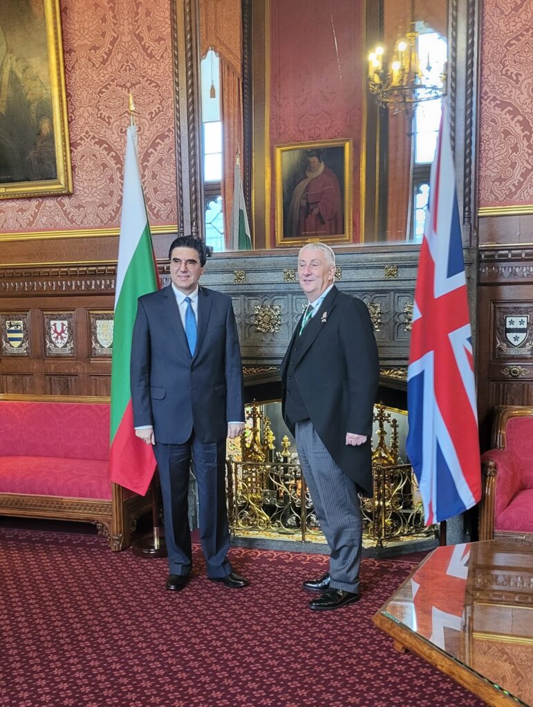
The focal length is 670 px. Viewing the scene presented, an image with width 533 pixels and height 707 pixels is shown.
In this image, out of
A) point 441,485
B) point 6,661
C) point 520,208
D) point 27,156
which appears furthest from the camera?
point 27,156

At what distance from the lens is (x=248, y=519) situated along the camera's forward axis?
4.24 meters

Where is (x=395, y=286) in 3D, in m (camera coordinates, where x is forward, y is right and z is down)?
(4.12, 0.79, -0.41)

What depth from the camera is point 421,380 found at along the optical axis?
3438 millimetres

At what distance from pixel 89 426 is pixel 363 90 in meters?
2.87

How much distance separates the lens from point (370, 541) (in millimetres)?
3908

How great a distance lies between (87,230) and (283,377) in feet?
8.07

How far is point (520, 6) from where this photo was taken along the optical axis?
13.1 ft

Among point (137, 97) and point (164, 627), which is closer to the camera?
point (164, 627)

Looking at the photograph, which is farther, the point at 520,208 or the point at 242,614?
the point at 520,208

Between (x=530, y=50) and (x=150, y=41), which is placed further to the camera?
(x=150, y=41)

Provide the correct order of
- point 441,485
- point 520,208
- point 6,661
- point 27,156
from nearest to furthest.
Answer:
point 6,661 → point 441,485 → point 520,208 → point 27,156

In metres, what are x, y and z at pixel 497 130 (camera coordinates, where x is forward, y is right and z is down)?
(4.07, 1.40, -1.35)

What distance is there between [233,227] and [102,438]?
5.56ft

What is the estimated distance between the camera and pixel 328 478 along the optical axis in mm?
3090

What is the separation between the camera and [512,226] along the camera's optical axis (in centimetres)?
410

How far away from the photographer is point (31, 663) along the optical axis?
264 centimetres

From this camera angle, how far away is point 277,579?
3.48 meters

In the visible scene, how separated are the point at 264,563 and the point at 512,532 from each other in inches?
52.1

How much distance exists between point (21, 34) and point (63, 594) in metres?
4.00

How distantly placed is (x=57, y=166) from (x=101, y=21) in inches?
42.5

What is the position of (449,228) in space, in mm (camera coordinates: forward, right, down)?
(3412, 929, -636)

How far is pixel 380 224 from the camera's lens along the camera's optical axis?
4223 mm
